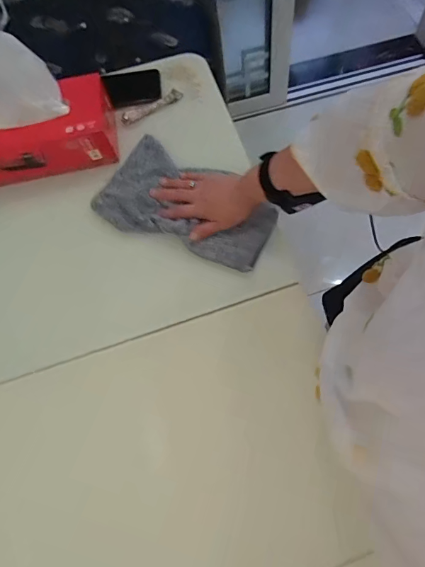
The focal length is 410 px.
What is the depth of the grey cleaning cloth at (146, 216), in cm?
61.7
